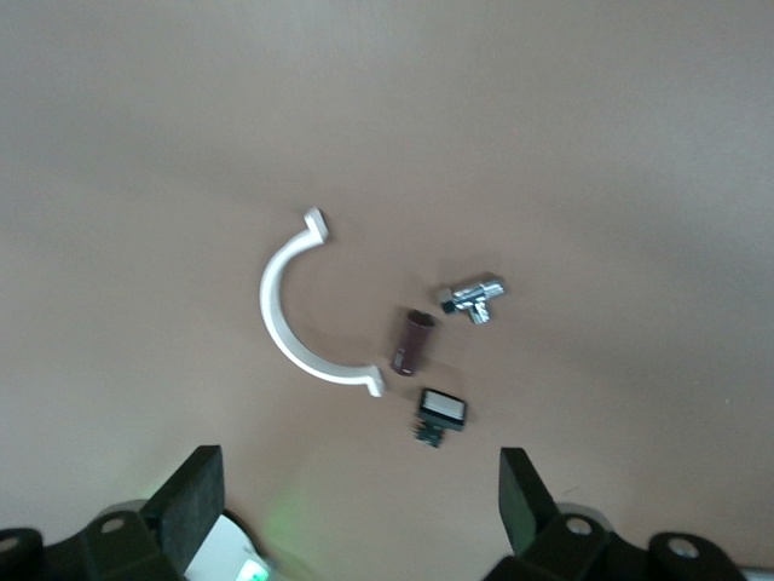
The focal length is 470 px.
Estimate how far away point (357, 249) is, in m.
0.456
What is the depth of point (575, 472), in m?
0.510
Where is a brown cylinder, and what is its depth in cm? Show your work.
Position in the image: (420, 323)
Edge pixels: (403, 375), (423, 311)
Apparent size = sqrt((423 - 403)^2 + (375 - 311)^2) = 67 px
Real size ≈ 6.7 cm
Distance from the camera = focal length * real size / apparent size = 470 * 6.7 / 67 = 47.0 cm
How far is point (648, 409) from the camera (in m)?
0.467
